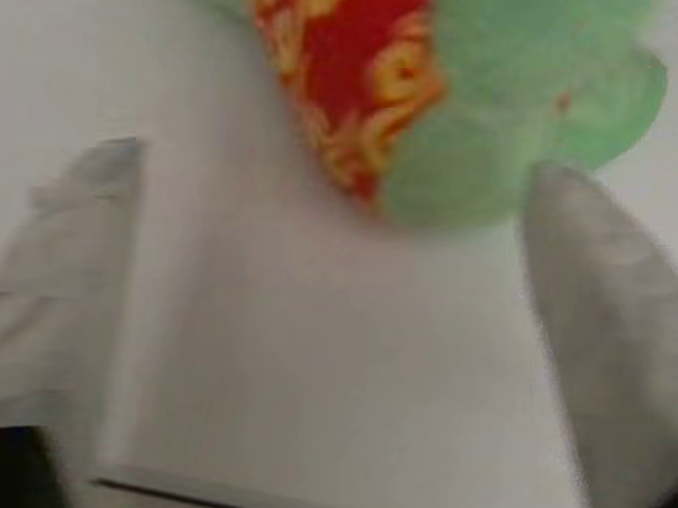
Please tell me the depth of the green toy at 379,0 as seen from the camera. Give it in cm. 18.1
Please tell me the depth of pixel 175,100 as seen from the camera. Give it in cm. 26.5
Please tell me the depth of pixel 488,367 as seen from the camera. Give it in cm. 24.4
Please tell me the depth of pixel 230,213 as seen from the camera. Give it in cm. 25.2
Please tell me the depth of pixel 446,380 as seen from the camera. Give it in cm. 24.1
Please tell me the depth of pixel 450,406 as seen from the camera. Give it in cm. 23.8
